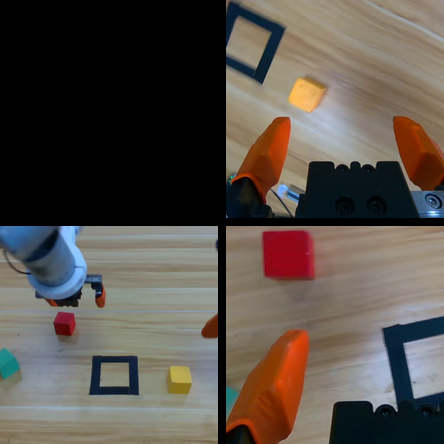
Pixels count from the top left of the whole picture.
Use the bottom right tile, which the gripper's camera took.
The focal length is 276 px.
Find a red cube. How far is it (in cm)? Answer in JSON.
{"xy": [288, 254], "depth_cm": 22.7}
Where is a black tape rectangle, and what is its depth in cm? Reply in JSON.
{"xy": [393, 362], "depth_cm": 28.7}
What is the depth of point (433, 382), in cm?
29.3
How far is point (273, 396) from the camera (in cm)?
9.4
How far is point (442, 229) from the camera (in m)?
0.28
